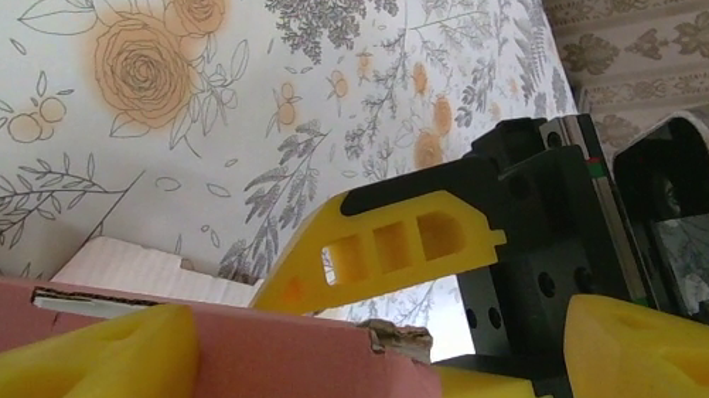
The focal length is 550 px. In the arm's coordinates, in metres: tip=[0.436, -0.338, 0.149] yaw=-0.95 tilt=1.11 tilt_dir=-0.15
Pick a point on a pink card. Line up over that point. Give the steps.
Pink card: pixel (293, 394)
Going straight down, the gripper lands at: (377, 325)
Offset right in the image ≈ -0.012 m
Offset up in the image ≈ -0.010 m
Image right, in the arm's axes = (cos(yaw), sin(yaw)) = (cos(-0.95), sin(-0.95)) = (0.582, -0.813)
Image up, in the arm's axes = (-sin(yaw), cos(yaw)) = (0.813, 0.582)
Move = offset right · image right + offset up · image up = -0.012 · (0.582, -0.813) + (-0.010) · (0.813, 0.582) = (-0.015, 0.004) m
Target = tip + move = (0.436, -0.338) + (-0.015, 0.004) = (0.421, -0.334) m
Distance to move = √((-0.015)² + 0.004²) = 0.016 m
Lined up to begin with (within 0.02 m)? 0.016 < 0.02, so yes
